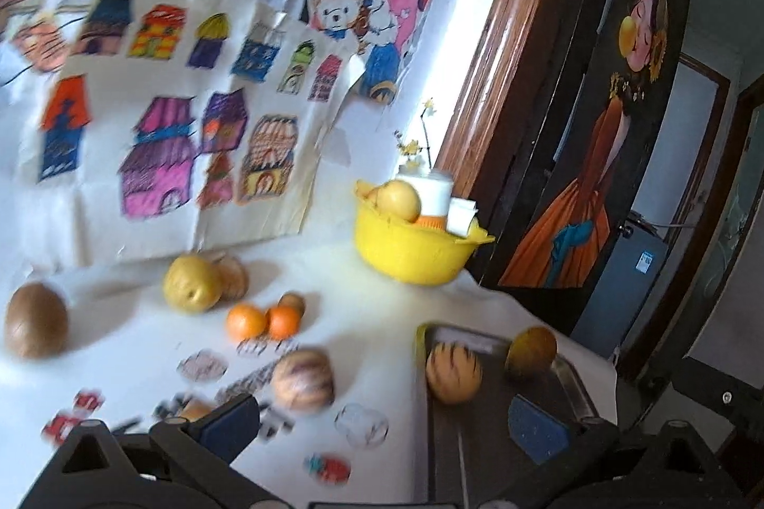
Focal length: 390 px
Measuring horizontal pixel position from the image's left edge, is the striped round fruit at (453, 373) farther from that edge than the yellow pear?
1) yes
2) no
1
Is it accurate to tell a viewer of this photo that the striped round fruit at (453, 373) sits on the left side of the yellow pear?
1) yes
2) no
2
